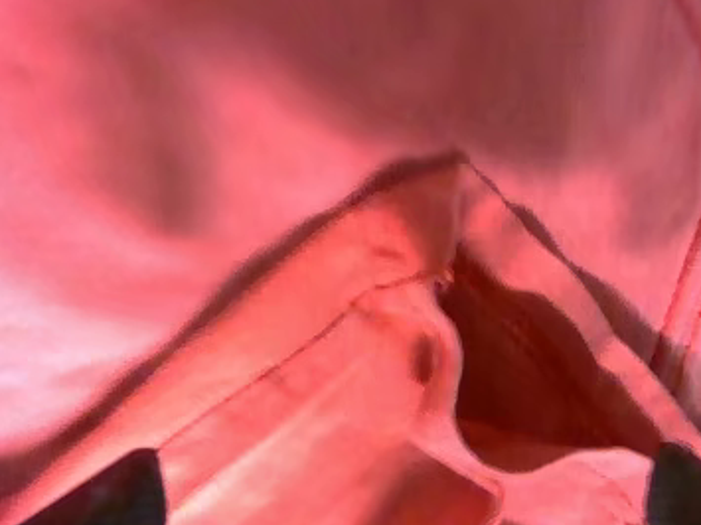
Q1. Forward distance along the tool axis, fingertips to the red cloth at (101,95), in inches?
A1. Close to 1.7 in.

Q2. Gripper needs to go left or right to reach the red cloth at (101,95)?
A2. From what I can see, left.

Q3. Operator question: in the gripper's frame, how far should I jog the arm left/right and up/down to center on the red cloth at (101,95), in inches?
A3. The gripper should go 2.1 in left and 2.0 in up.

